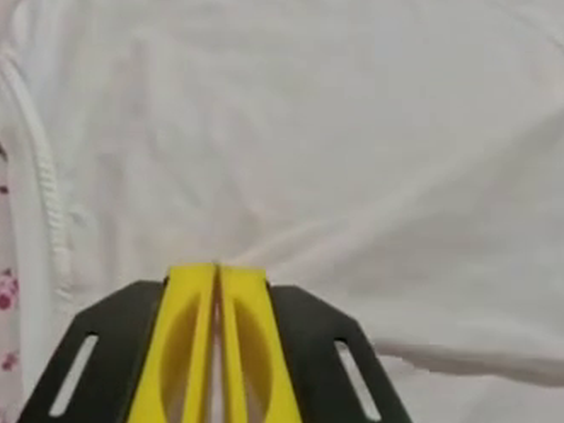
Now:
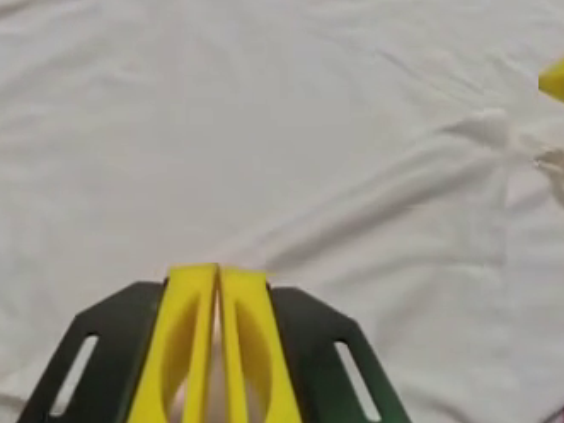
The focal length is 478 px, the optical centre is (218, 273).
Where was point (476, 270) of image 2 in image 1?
out of view
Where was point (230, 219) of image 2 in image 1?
[424, 153]
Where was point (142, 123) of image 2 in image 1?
[337, 40]
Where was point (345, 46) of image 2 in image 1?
[522, 22]
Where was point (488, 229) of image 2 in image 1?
out of view
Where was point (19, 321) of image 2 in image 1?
[199, 207]
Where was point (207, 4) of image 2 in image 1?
out of view
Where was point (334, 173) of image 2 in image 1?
[516, 135]
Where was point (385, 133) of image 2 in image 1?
[557, 112]
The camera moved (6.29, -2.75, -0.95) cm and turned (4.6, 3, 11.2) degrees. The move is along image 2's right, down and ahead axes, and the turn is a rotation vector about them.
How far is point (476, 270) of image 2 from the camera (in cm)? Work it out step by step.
Same point in image 1: out of view, so can't triangulate
Depth by eye ≈ 20.1 cm
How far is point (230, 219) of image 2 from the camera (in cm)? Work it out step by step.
Same point in image 1: (424, 153)
Lens distortion: too large to triangulate
Depth by eye ≈ 21.0 cm
